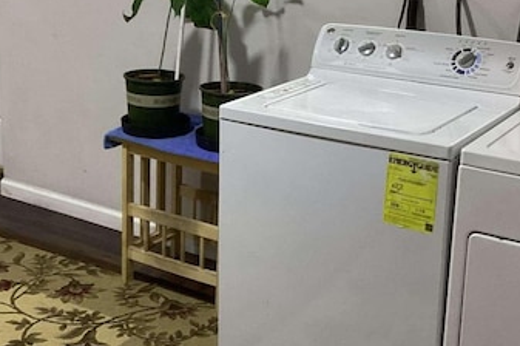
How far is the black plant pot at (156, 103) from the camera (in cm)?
283.8
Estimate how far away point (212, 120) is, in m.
2.715
